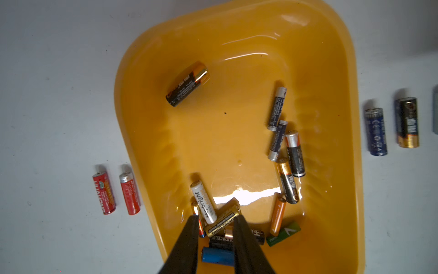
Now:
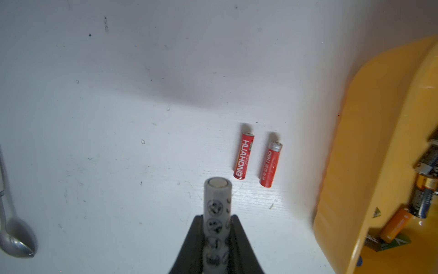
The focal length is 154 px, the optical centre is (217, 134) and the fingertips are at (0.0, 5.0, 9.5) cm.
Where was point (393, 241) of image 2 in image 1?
[282, 233]
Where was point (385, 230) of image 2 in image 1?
[271, 224]
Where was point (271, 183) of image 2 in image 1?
[132, 210]
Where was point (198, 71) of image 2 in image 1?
[42, 136]
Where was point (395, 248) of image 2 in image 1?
[286, 240]
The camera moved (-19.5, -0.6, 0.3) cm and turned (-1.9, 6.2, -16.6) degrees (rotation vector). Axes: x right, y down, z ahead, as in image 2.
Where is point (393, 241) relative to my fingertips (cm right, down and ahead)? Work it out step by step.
Match in image 1: (282, 233)
Lens distortion: small
Without the rotation = (282, 233) rotated by (1.9, -6.2, 16.6) degrees = (234, 235)
Parallax in x = 234 − 393 = -159 px
Pixels from centre = 234 − 217 = 17 px
Depth = (focal length × move right − pixels from centre × move ahead) ÷ parallax = (154 × (-19.5) − 17 × 0.3) ÷ (-159) = (-3003 − 5.1) ÷ (-159) = -3008.1 ÷ (-159) = 18.9 cm
Right of the camera ≈ 21.8 cm
Down from the camera ≈ 12.4 cm
Offset = (right, down, depth) − fingertips = (21.8, 12.4, 18.9) − (0.0, 5.0, 9.5) = (21.8, 7.4, 9.4) cm
If I closed now, would that point be between the fingertips? no
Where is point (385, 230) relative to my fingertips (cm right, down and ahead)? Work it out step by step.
Match in image 1: (271, 224)
Lens distortion: small
Without the rotation = (271, 224) rotated by (1.9, -6.2, 16.6) degrees = (227, 224)
Parallax in x = 227 − 385 = -158 px
Pixels from centre = 227 − 217 = 10 px
Depth = (focal length × move right − pixels from centre × move ahead) ÷ parallax = (154 × (-19.5) − 10 × 0.3) ÷ (-158) = (-3003 − 3) ÷ (-158) = -3006 ÷ (-158) = 19.0 cm
Right of the camera ≈ 21.0 cm
Down from the camera ≈ 11.2 cm
Offset = (right, down, depth) − fingertips = (21.0, 11.2, 19.0) − (0.0, 5.0, 9.5) = (21.0, 6.2, 9.5) cm
If I closed now, would that point be between the fingertips? no
